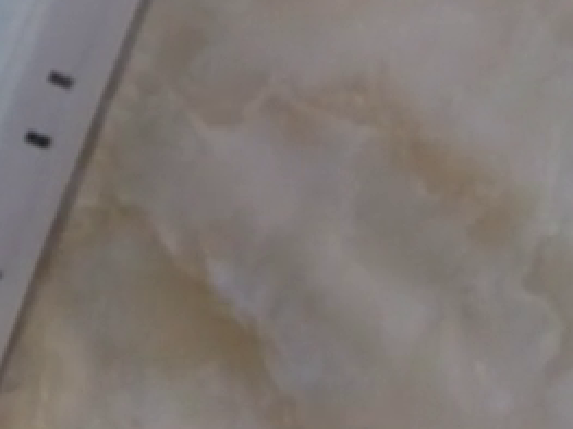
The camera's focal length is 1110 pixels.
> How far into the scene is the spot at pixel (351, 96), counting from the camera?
Its depth is about 208 mm.
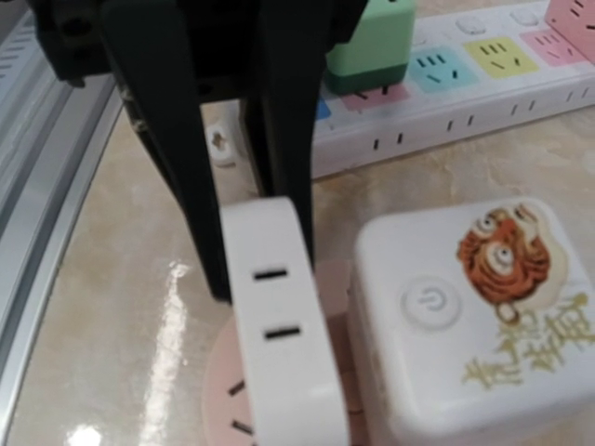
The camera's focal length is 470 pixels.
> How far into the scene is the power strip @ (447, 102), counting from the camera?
Its depth is about 225 mm.
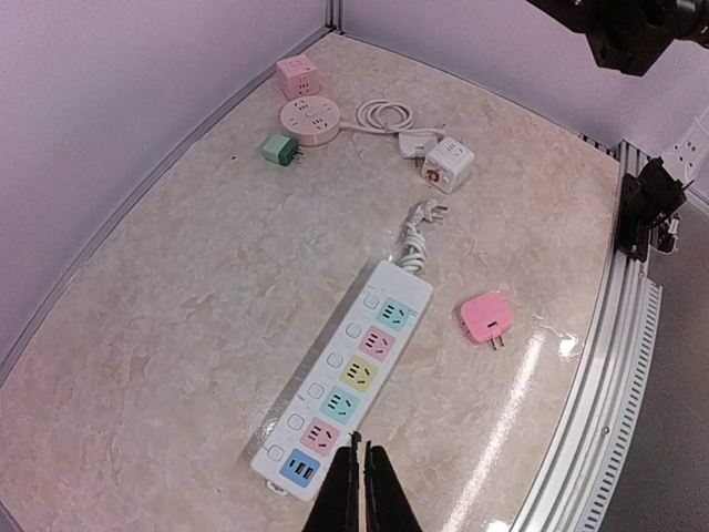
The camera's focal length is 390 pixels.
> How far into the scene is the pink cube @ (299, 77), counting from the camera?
Its depth is about 639 mm.
